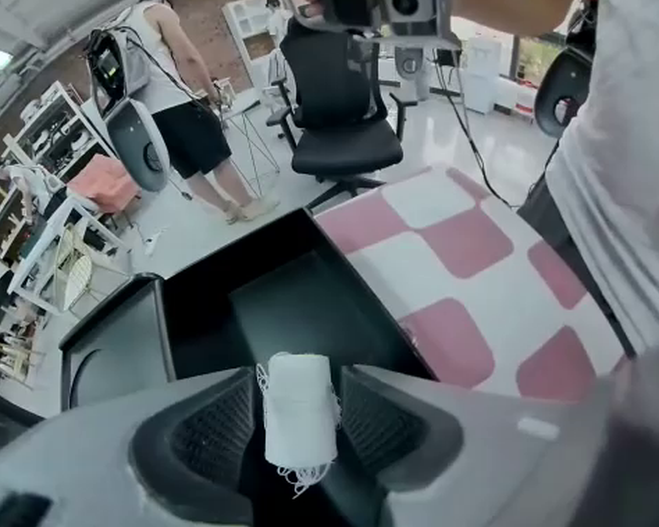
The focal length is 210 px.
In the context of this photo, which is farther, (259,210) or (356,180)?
(259,210)

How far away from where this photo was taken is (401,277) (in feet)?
0.60

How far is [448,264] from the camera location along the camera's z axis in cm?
18.3

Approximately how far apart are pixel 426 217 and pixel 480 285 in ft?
0.28

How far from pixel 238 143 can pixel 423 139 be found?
6.715 feet

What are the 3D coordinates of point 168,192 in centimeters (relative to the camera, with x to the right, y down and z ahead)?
(-192.3, -88.7, 204.3)

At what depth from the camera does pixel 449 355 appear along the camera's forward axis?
0.14 meters

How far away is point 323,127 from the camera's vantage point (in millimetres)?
1128

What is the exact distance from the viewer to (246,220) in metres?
1.53

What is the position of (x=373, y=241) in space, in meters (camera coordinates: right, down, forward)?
(0.043, -0.022, 0.208)

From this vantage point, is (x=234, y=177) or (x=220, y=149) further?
(x=234, y=177)

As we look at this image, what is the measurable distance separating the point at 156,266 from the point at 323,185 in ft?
5.17

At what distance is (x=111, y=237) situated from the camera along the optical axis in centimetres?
156.1

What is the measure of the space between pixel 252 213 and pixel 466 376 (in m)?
1.58

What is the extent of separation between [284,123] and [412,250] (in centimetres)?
100.8

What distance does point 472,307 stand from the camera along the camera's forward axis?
0.524 ft

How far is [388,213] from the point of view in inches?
8.76

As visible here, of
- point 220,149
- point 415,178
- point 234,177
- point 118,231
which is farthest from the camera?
point 118,231

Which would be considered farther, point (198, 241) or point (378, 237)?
point (198, 241)

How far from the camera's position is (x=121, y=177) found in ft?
5.72

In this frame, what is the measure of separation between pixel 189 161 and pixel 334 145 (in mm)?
817

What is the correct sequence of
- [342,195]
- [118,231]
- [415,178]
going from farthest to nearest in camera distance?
[118,231] → [342,195] → [415,178]

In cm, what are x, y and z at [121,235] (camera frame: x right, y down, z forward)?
(-246.2, -35.3, 179.2)
